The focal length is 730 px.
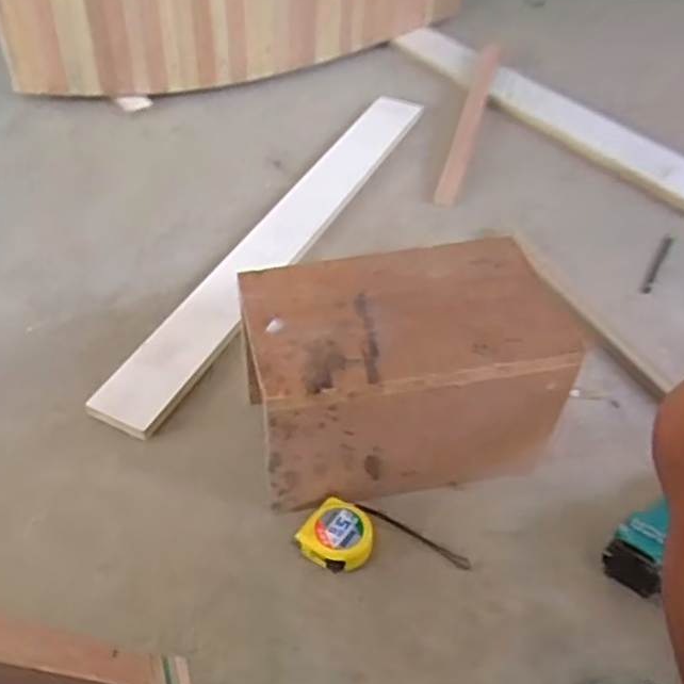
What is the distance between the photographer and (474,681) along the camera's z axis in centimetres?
66.7

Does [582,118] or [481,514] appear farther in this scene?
[582,118]

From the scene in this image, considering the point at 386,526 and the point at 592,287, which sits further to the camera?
the point at 592,287

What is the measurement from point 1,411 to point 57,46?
91.4 cm

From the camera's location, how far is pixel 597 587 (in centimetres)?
72.5

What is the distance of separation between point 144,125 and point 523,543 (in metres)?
1.075

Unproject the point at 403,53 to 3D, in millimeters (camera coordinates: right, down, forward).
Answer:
(130, -624, 1622)

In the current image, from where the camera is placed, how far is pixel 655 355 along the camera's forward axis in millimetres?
976

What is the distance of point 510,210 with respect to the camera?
116.1cm

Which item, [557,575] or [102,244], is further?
[102,244]

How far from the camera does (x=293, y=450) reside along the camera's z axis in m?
0.700

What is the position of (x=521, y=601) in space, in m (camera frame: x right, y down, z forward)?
(0.170, 0.248, 0.712)

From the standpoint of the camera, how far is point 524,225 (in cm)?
113.3

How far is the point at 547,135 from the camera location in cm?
133.0

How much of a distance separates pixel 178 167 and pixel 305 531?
86.3cm

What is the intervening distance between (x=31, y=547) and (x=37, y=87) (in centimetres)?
111.1

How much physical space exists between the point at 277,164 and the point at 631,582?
914 millimetres

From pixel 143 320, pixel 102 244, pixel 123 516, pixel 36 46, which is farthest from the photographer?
pixel 36 46

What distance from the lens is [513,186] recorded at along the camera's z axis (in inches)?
47.34

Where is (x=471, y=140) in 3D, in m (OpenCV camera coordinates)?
(0.218, -0.343, 1.280)

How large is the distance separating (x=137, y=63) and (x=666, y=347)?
3.737 ft

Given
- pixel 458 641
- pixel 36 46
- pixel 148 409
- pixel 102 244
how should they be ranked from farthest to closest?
pixel 36 46 > pixel 102 244 > pixel 148 409 > pixel 458 641

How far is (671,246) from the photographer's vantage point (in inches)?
43.58
